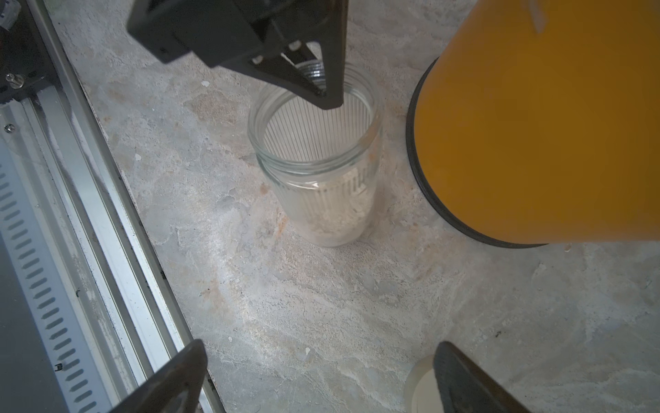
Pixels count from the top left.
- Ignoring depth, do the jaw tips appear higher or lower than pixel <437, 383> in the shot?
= higher
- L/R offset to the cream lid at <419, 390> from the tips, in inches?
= 3.8 right
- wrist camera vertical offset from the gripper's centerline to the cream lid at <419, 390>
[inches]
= 6.3 down
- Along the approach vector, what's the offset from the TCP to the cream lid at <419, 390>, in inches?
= 2.9
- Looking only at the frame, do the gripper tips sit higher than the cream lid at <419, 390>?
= yes
